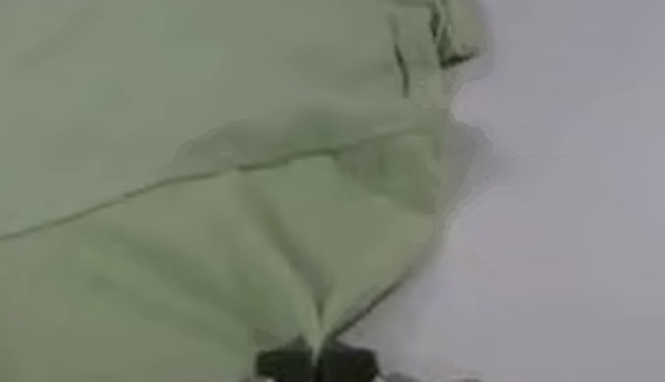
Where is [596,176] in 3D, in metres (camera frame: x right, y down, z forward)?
(0.111, -0.006, 0.354)

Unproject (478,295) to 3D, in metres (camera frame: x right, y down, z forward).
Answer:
(0.051, 0.037, 0.297)

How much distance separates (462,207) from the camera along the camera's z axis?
0.342 m

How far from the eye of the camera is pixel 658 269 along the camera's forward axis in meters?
0.300

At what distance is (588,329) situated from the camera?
278 mm

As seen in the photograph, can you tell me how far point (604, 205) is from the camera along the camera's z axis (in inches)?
13.22

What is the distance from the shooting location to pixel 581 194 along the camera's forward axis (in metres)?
0.344

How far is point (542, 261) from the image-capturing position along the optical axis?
0.309m

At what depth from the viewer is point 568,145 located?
37.7 cm

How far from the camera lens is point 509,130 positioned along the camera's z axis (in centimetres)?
39.3

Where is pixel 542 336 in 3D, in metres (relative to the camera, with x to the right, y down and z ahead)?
(0.069, 0.048, 0.276)

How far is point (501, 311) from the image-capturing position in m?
0.289

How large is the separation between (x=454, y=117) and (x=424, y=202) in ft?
0.262
